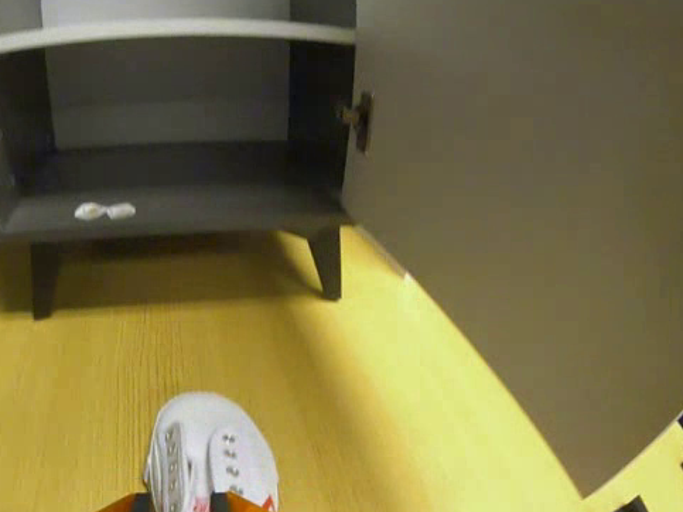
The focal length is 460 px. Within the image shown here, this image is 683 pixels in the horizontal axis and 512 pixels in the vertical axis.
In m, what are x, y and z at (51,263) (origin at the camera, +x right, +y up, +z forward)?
(-0.291, -0.004, 0.404)

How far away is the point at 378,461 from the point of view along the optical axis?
1.104 ft

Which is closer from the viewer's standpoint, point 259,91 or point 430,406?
point 430,406

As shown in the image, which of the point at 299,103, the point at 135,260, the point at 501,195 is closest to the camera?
the point at 501,195

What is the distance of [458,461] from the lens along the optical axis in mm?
350

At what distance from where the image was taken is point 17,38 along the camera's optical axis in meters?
0.256

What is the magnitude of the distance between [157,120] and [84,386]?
0.445m

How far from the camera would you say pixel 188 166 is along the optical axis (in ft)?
1.745

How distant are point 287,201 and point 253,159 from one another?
0.496ft

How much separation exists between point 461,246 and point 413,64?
6.08 inches

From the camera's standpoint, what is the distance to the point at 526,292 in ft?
0.795

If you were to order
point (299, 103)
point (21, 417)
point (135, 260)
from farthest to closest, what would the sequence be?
point (299, 103)
point (135, 260)
point (21, 417)

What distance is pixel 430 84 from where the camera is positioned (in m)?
0.305

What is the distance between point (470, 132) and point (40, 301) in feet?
1.419

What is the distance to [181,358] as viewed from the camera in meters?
0.398

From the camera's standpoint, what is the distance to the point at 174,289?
0.493 meters

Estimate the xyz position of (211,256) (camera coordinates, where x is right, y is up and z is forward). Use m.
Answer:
(-0.163, 0.000, 0.569)

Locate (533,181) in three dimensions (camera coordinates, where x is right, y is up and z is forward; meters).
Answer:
(0.106, 0.046, 0.233)

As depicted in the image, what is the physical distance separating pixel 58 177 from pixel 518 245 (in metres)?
0.483

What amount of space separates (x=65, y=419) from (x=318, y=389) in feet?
0.728

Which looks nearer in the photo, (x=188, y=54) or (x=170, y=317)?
(x=170, y=317)

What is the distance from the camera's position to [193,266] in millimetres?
541

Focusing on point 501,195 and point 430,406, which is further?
point 430,406
